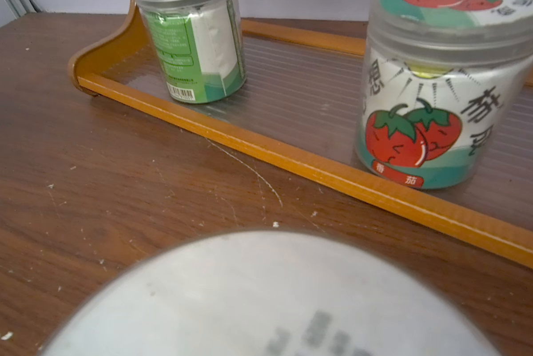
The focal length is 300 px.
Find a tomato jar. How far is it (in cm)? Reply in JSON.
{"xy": [462, 28], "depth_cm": 13.1}
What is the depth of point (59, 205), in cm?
24.8
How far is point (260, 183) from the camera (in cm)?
23.6
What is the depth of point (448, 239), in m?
0.184
